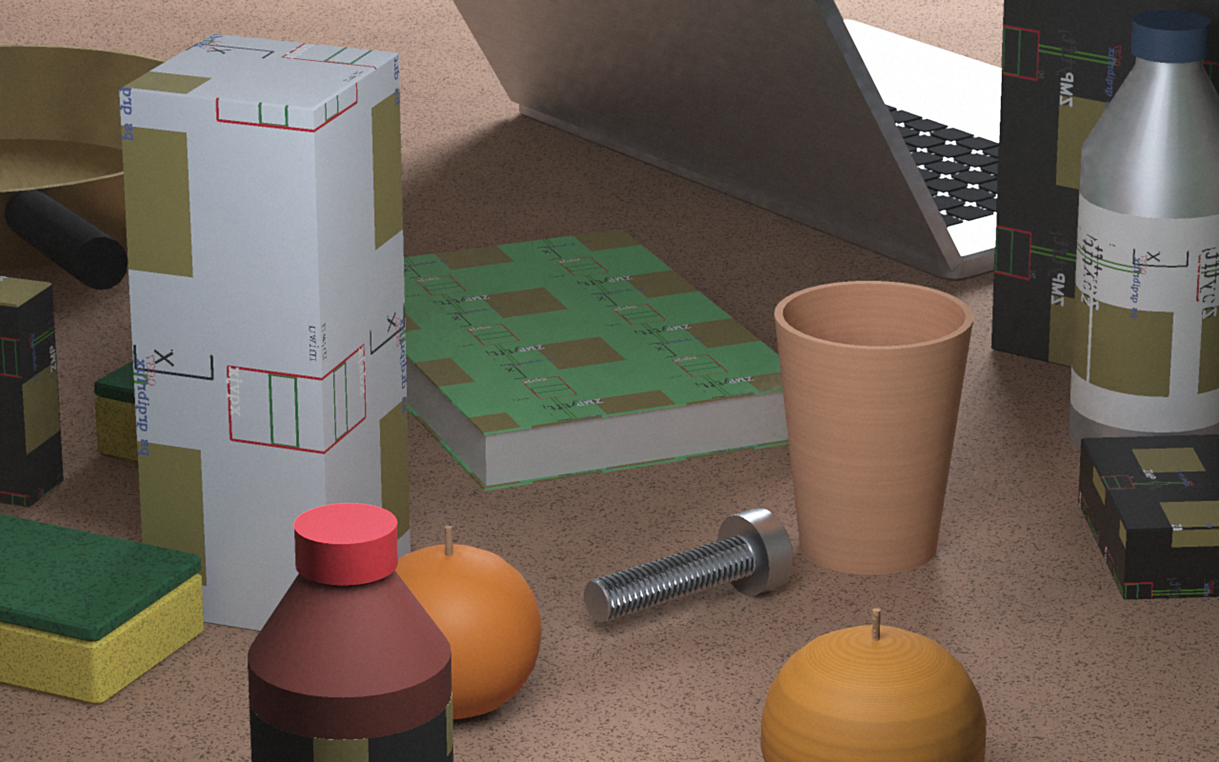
Work out how far the cup at pixel x=871, y=418 is from the camera's viewpoint. Give it in metres. Roughly is fine. ~1.4 metres.
Camera-to-bolt at pixel x=733, y=559 range (metres)? Roughly is fine. ~1.4 metres.
Need depth of the box at pixel x=265, y=303 from the camera. Give it in metres. Roughly is fine. ~1.3 metres.
How far away does the bottle at pixel x=1150, y=245 sit from the point where this was shot (metres)? Roughly is fine. ~1.5 metres.
